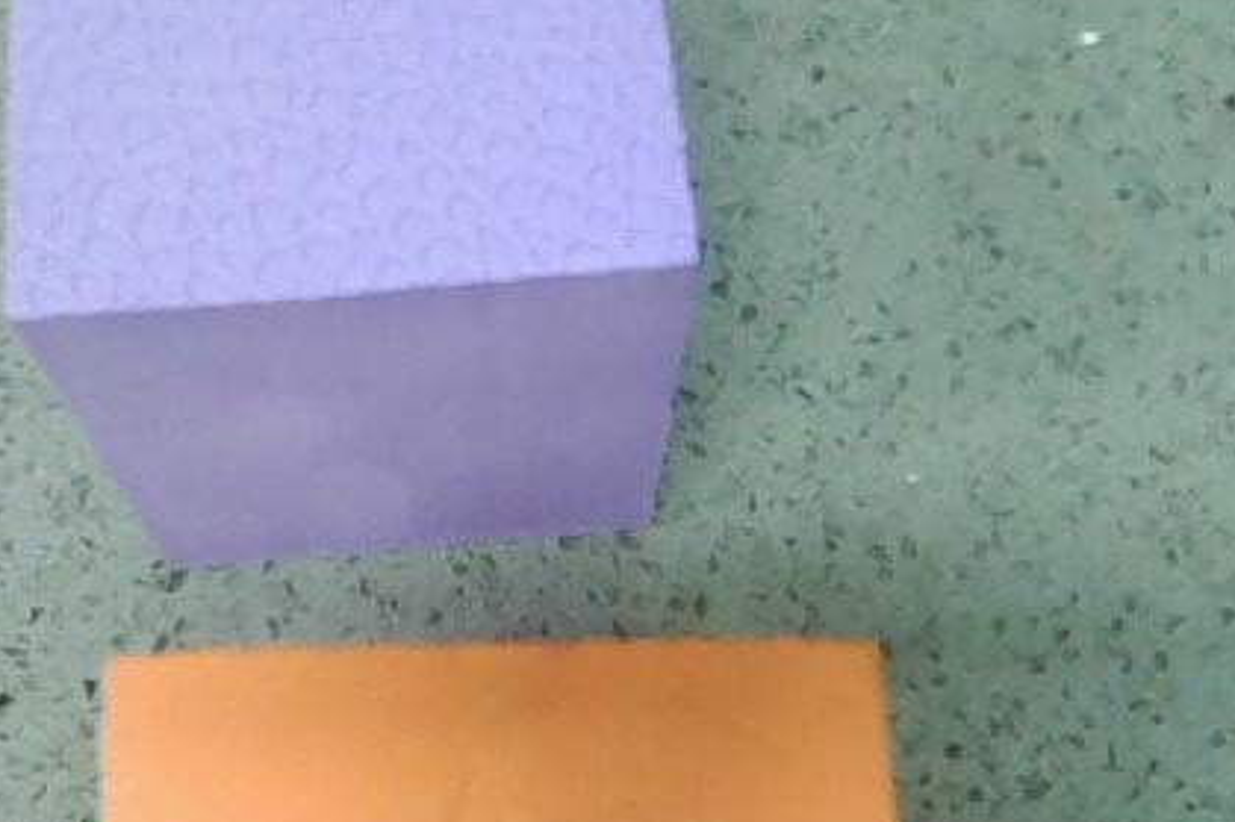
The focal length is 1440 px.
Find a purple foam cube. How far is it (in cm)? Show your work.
Position in the image: (355, 251)
Endpoints: (7, 266), (697, 266)
Apparent size = 697 - 7 = 690 px
Real size ≈ 5.9 cm
Depth = focal length · real size / apparent size = 1440 · 5.9 / 690 = 12.3 cm
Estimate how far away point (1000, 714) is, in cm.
17.0
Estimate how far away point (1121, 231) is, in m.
0.191
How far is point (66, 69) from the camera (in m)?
0.132
